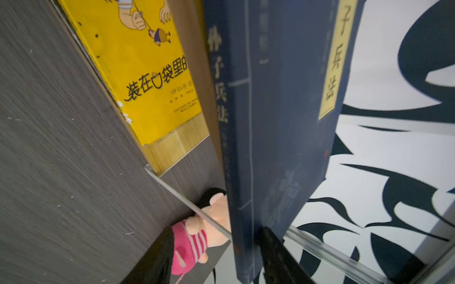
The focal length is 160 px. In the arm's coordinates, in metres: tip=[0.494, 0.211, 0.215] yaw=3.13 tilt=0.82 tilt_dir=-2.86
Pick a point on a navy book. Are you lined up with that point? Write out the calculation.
Navy book: at (283, 123)
Going straight down, the gripper lands at: (216, 234)
Offset right in the image ≈ 0.022 m
Offset up in the image ≈ 0.062 m
Image right, in the arm's axes = (cos(yaw), sin(yaw)) = (cos(3.13), sin(3.13)) = (-1.000, 0.012)
Image up, in the arm's axes = (-sin(yaw), cos(yaw)) = (-0.012, -1.000)
Move = offset right · image right + offset up · image up = 0.022 · (-1.000, 0.012) + 0.062 · (-0.012, -1.000) = (-0.023, -0.062) m
Target = tip + move = (0.494, 0.211) + (-0.023, -0.062) = (0.471, 0.149) m
Distance to move = √((-0.023)² + (-0.062)²) = 0.066 m
Lined up (within 0.02 m)? 0.066 ≥ 0.02, so no
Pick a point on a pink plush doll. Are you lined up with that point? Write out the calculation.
Pink plush doll: at (189, 245)
Going straight down, the gripper lands at: (216, 234)
Offset right in the image ≈ 0.081 m (measured in the arm's xy plane; from this camera angle, the point appears left of the landing spot)
Offset up in the image ≈ -0.170 m
Image right, in the arm's axes = (cos(yaw), sin(yaw)) = (cos(3.13), sin(3.13)) = (-1.000, 0.012)
Image up, in the arm's axes = (-sin(yaw), cos(yaw)) = (-0.012, -1.000)
Move = offset right · image right + offset up · image up = 0.081 · (-1.000, 0.012) + (-0.170) · (-0.012, -1.000) = (-0.079, 0.171) m
Target = tip + move = (0.494, 0.211) + (-0.079, 0.171) = (0.415, 0.382) m
Distance to move = √((-0.079)² + 0.171²) = 0.188 m
Lined up (within 0.02 m)? 0.188 ≥ 0.02, so no
